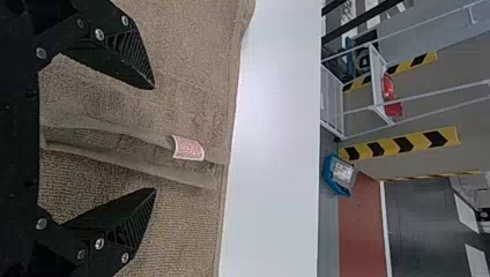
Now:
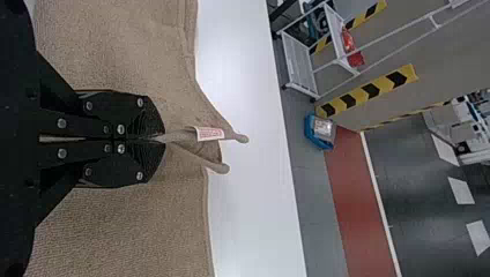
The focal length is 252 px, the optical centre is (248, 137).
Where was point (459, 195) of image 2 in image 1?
[474, 266]
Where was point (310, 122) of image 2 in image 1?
[330, 164]
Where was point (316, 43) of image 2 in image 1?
[351, 81]
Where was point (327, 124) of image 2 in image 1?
[348, 169]
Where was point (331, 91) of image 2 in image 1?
[358, 135]
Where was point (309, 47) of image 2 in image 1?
[343, 84]
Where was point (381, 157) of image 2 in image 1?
[398, 211]
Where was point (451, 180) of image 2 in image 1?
[468, 248]
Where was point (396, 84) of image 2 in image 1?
[434, 145]
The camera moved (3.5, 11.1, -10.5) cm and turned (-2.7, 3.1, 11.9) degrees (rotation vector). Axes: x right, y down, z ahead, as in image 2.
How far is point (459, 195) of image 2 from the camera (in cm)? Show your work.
Same point in image 1: (474, 266)
Lens distortion: small
Corrected for the turn = (474, 266) rotated by (2.7, -3.1, -11.9) degrees = (466, 201)
Disparity in x = 466 - 459 = 7 px, too small to triangulate
Estimated depth ≈ 514.6 cm
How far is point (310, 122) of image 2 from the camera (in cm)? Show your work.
Same point in image 1: (330, 164)
Lens distortion: small
Corrected for the turn = (330, 164) rotated by (2.7, -3.1, -11.9) degrees = (318, 136)
Disparity in y = 136 - 122 = 14 px
Pixels from centre = 136 - 137 = -1 px
Depth = (focal length · move down - pixels from centre · move ahead) / disparity = (252 · 11.1 - (-1) · (-10.5)) / 14 = (2797.2 - 10.5) / 14 = 2786.7 / 14 = 199.0 cm
